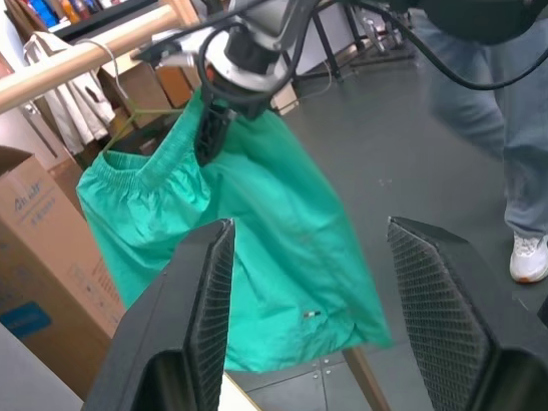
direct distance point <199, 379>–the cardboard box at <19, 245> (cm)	115.7
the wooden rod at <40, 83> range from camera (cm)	47.2
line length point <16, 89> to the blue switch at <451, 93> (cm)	No blue switch in view
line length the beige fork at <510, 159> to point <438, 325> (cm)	Can't see any beige fork
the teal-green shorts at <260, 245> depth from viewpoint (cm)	42.3
